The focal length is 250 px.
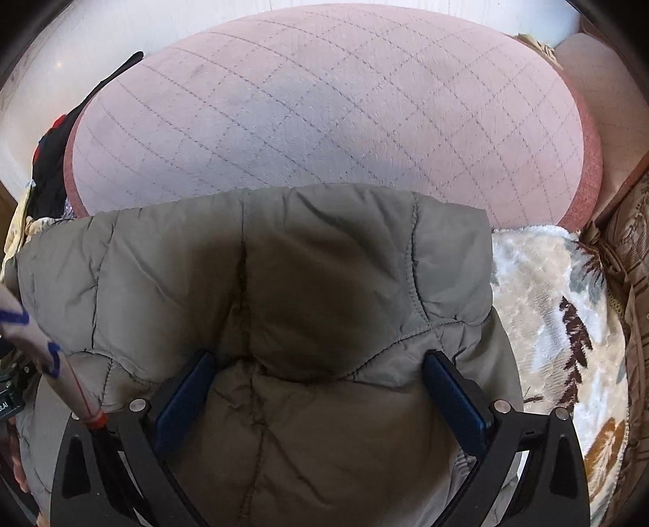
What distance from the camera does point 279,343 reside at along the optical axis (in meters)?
0.106

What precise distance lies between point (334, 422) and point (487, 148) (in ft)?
0.755

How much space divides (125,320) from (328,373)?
10.6cm

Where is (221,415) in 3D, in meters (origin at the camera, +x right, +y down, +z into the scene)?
(-0.045, 0.062, 0.094)

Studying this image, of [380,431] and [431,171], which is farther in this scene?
[431,171]

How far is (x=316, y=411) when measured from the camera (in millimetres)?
97

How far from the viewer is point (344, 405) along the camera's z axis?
9.7 centimetres

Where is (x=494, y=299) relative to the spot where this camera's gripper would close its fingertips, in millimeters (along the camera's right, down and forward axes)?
(154, -19, 54)

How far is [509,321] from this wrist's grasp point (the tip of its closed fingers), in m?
0.169

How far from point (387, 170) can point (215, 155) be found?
0.150 metres

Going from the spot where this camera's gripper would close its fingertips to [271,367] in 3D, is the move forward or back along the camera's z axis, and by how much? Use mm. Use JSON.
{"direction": "back", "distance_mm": 21}

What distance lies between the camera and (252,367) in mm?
110

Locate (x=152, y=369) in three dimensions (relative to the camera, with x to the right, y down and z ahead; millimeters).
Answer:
(-85, 45, 99)

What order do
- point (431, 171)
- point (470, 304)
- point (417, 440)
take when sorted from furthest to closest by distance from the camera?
point (431, 171)
point (470, 304)
point (417, 440)

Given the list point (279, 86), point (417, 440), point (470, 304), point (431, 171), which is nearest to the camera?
point (417, 440)

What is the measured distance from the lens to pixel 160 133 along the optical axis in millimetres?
168

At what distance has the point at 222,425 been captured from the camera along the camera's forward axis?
9.2 centimetres

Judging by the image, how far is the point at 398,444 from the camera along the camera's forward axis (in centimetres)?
8.5

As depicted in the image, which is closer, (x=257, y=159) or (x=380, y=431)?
(x=380, y=431)

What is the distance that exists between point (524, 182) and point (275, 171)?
0.241 m

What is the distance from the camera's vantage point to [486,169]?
6.73 inches

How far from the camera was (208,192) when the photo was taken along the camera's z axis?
8.36 inches

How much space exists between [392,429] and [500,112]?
0.246 m

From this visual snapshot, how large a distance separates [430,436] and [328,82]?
0.760ft

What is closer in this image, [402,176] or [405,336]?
[405,336]

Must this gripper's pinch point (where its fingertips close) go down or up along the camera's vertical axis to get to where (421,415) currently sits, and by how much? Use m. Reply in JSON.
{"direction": "down", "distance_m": 0.024}

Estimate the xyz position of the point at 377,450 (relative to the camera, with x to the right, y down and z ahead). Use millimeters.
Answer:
(24, 71, 84)
